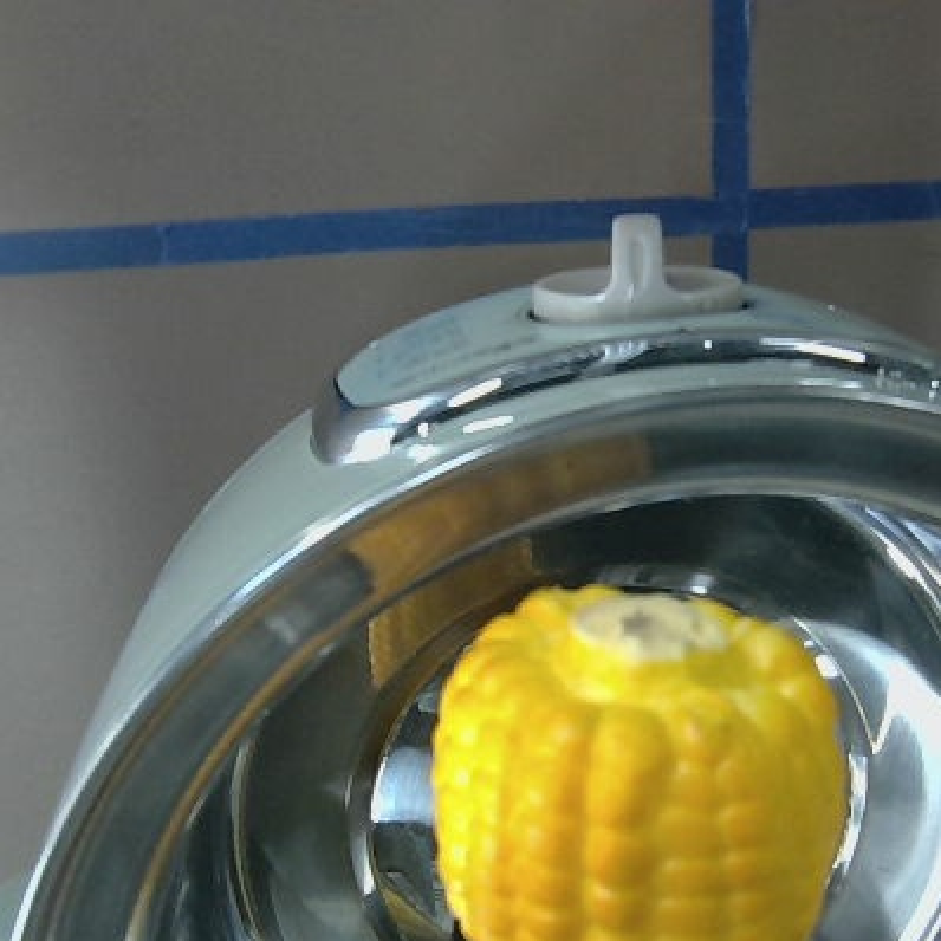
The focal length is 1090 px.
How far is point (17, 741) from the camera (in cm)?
29.6
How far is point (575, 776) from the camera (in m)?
0.121
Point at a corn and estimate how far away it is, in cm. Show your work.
Location: (641, 769)
Opposite edges: (440, 860), (831, 860)
Size in the image = 831 - 440 = 391 px
Physical size ~ 4.7 cm
Distance = focal length * physical size / size in the image = 1090 * 4.7 / 391 = 13.1 cm
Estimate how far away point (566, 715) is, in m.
0.124
